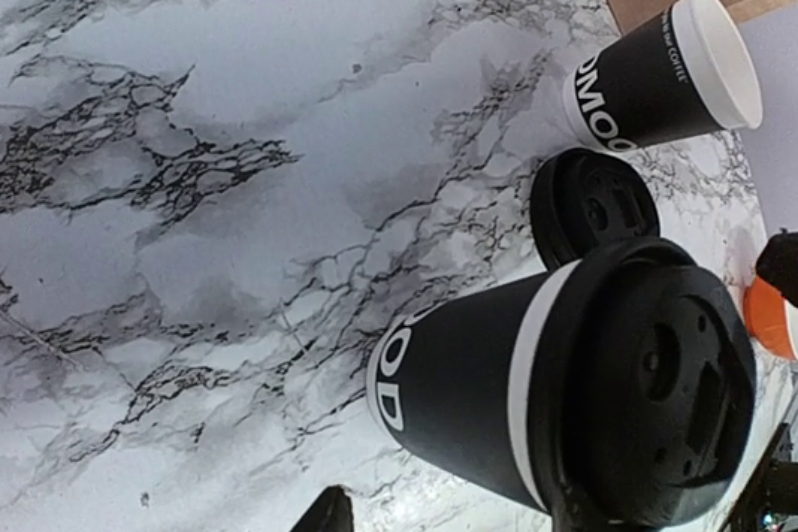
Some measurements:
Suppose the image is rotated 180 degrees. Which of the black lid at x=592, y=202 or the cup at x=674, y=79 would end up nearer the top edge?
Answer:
The black lid.
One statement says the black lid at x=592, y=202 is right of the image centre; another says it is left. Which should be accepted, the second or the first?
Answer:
The first.
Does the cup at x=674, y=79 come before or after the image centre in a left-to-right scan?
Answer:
After.
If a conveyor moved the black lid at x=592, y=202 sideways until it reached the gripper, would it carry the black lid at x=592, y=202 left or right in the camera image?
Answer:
Left.
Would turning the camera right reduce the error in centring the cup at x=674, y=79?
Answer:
Yes.
